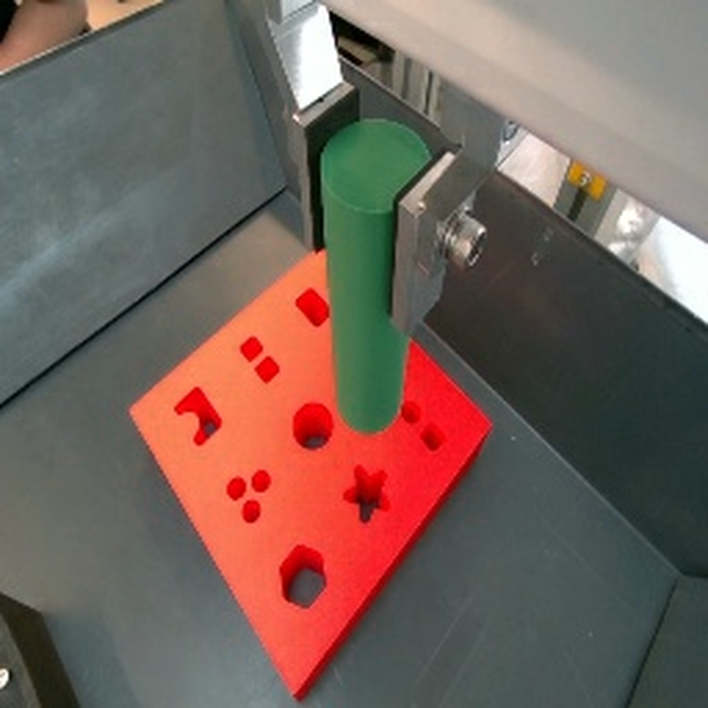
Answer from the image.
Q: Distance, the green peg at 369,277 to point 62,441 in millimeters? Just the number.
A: 409
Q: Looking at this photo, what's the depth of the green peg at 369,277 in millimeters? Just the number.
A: 128
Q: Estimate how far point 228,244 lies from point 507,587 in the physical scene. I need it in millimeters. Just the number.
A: 409
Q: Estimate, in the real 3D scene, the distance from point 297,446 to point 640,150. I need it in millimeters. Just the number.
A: 323
